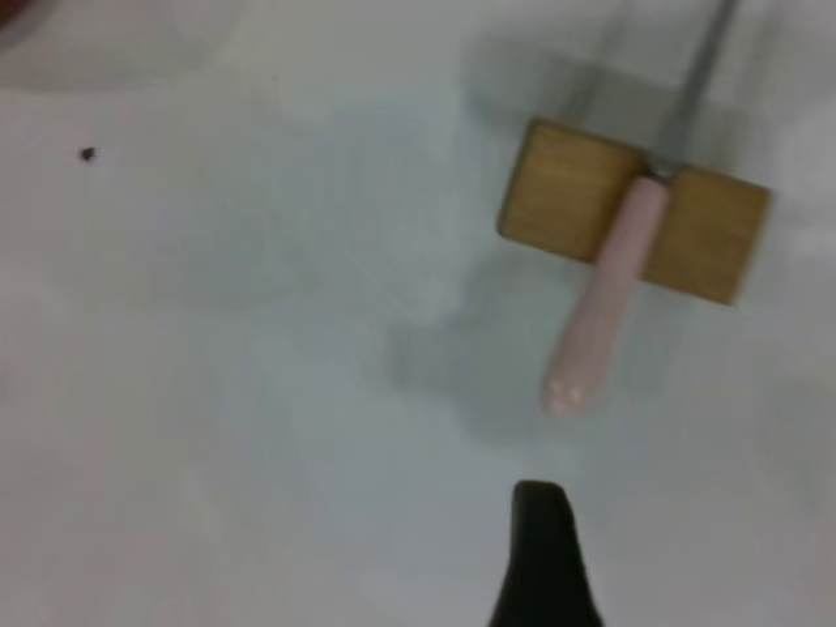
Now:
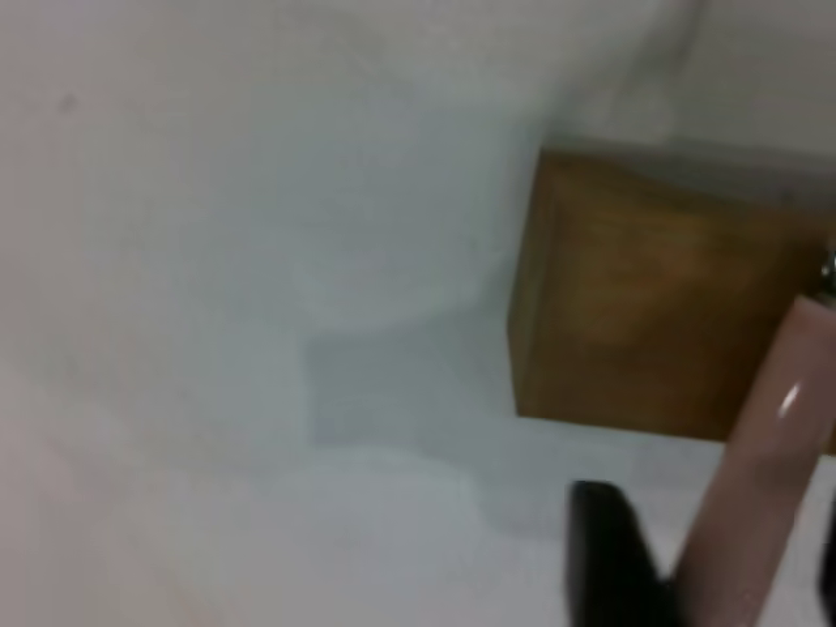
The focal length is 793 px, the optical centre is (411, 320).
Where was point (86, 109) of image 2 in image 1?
[261, 91]
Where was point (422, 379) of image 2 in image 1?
[428, 280]
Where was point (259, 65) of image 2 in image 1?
[363, 79]
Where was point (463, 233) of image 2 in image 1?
[463, 188]
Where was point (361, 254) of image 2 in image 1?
[402, 195]
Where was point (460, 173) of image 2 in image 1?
[466, 152]
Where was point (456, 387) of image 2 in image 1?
[448, 287]
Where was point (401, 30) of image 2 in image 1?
[444, 70]
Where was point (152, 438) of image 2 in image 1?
[251, 304]
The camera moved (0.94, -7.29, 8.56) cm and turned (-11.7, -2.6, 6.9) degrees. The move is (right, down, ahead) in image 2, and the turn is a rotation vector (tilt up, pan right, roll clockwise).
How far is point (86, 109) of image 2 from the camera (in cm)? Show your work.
Match in image 1: (261, 91)
Lens distortion: small
Corrected for the turn = (261, 91) rotated by (11.7, 2.6, -6.9) degrees = (249, -75)
Disparity in y = -75 - 109 = -184 px
Pixels from centre = -75 - 320 = -395 px
Depth = (focal length × move down - pixels from centre × move ahead) / disparity = (793 × (-7.29) - (-395) × 8.56) / (-184) = (-5780.97 - (-3381.2)) / (-184) = -2399.77 / (-184) = 13.0 cm
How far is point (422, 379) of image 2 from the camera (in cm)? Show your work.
Match in image 1: (428, 280)
Lens distortion: small
Corrected for the turn = (428, 280) rotated by (11.7, 2.6, -6.9) degrees = (450, 110)
Disparity in y = 110 - 379 = -269 px
Pixels from centre = 110 - 320 = -210 px
Depth = (focal length × move down - pixels from centre × move ahead) / disparity = (793 × (-7.29) - (-210) × 8.56) / (-269) = (-5780.97 - (-1797.6)) / (-269) = -3983.37 / (-269) = 14.8 cm
